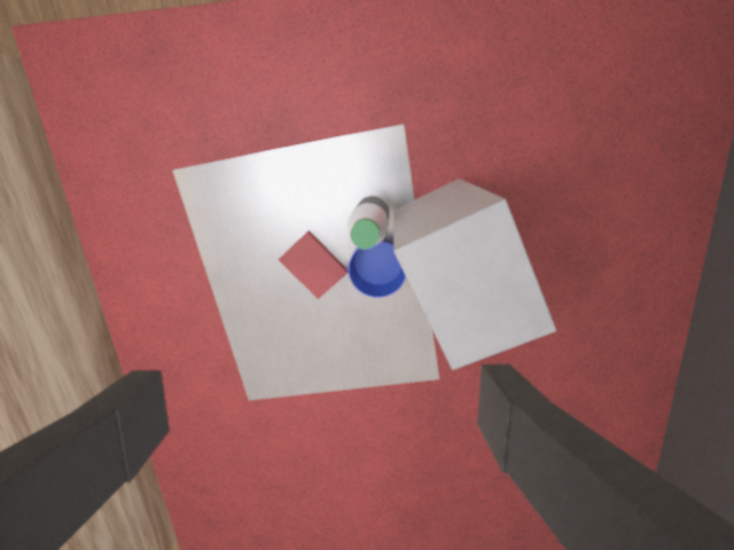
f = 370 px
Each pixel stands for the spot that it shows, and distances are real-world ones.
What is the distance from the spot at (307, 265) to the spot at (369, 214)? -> 16.8 cm.
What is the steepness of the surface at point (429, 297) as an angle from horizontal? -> 0 degrees.
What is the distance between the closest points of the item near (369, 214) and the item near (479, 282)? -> 0.6 cm.
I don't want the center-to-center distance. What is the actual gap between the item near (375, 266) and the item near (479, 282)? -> 1.2 cm.
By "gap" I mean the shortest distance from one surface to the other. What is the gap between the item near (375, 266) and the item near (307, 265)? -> 0.7 cm.
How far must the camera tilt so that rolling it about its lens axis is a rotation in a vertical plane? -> 71 degrees.
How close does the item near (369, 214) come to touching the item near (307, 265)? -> 6.0 cm.
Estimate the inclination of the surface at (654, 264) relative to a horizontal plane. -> 0 degrees.
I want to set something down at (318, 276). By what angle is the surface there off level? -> 0 degrees.
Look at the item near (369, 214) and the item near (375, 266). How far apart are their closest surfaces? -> 0.9 cm.
